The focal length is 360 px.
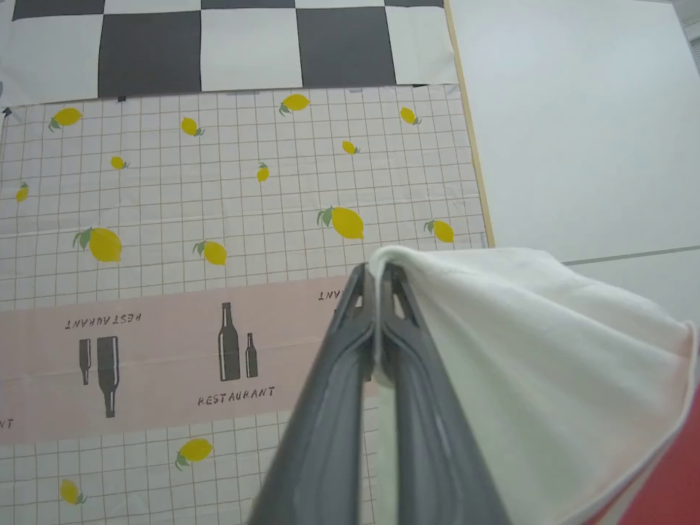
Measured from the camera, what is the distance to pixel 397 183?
99.3 cm

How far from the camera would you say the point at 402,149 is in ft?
3.33

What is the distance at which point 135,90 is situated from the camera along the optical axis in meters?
0.99

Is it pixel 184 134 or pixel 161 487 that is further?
pixel 184 134

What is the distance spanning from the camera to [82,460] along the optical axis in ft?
2.67

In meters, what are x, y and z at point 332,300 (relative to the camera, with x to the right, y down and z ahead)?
(-0.044, 0.097, 0.917)

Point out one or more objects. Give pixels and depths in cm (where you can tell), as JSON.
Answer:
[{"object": "white panel", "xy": [540, 350]}, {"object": "pink strip", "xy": [154, 364], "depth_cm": 85.6}]

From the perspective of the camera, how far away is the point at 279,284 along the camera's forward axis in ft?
3.00

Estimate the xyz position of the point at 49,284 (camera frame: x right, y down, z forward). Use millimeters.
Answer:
(-738, 55, 877)

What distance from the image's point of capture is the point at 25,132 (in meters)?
0.94

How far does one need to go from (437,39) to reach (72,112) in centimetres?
109.7

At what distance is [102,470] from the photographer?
81.2 cm

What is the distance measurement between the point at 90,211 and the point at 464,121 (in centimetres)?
106.8

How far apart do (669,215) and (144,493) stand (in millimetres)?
1803

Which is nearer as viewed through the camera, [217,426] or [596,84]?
[217,426]

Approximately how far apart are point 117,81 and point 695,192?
6.512 feet

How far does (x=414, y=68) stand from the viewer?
42.19 inches
